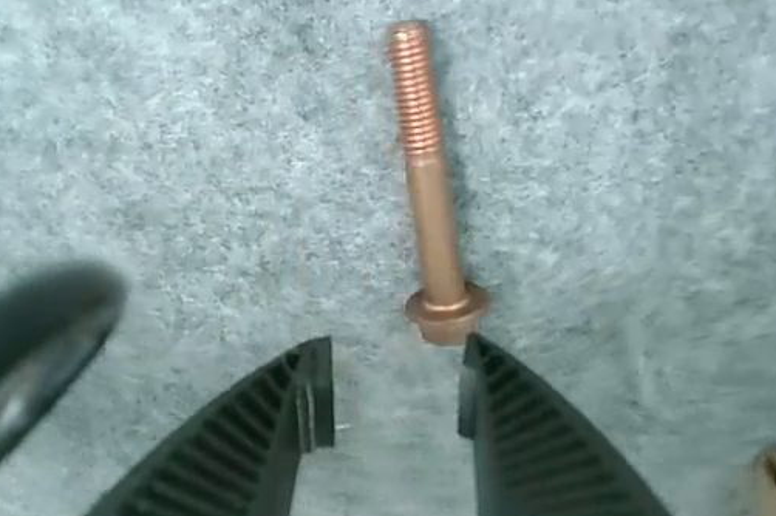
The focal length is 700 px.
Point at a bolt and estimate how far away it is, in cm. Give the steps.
Location: (427, 181)
Opposite edges: (425, 24), (449, 344)
Apparent size = sqrt((449 - 425)**2 + (344 - 24)**2) = 321 px
Actual size ~ 7.7 cm
Distance = focal length * actual size / apparent size = 700 * 7.7 / 321 = 16.8 cm
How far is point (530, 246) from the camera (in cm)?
17.1
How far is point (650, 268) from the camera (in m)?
0.171
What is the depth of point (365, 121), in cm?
16.1
